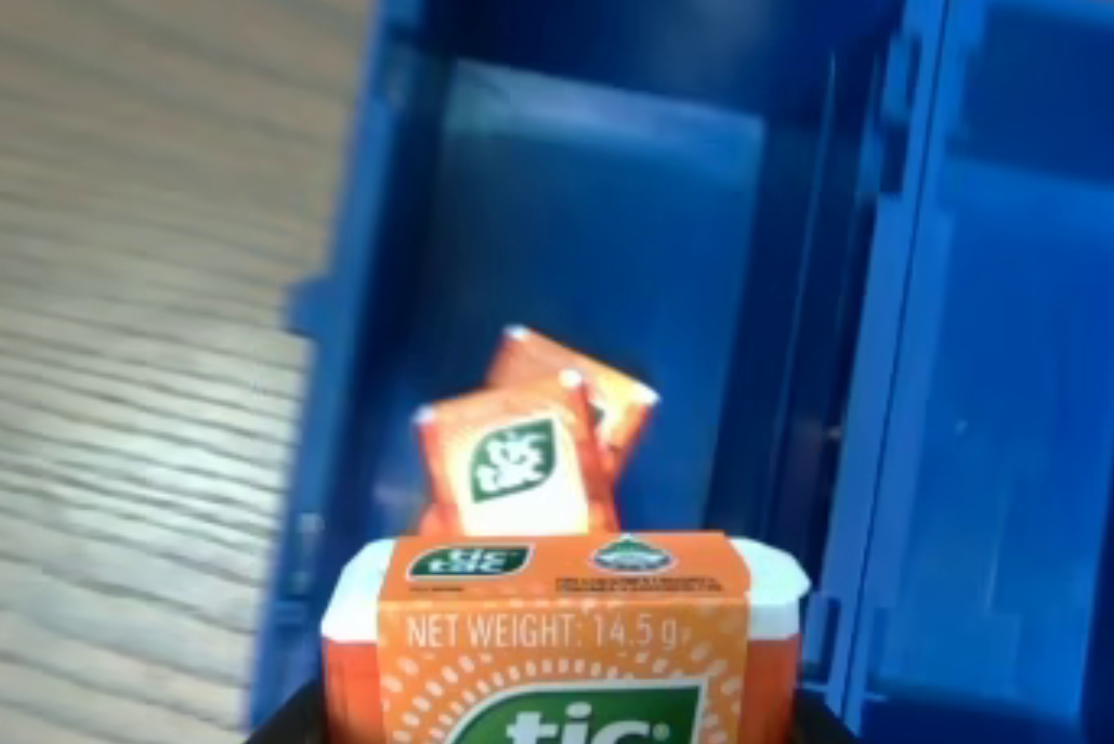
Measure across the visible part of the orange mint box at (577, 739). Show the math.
True size ≈ 3.3 cm
Opposite edges: (332, 739), (784, 739)
Size in pixels = 784 − 332 = 452 px
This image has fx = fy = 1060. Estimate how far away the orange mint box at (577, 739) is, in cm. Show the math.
Depth = focal length × true size / size in pixels = 1060 × 3.3 / 452 = 7.7 cm
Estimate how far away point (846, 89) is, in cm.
21.8
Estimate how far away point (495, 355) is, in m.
0.259
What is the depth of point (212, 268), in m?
0.260
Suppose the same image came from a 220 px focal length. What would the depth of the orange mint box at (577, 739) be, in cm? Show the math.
Depth = focal length × true size / size in pixels = 220 × 3.3 / 452 = 1.6 cm
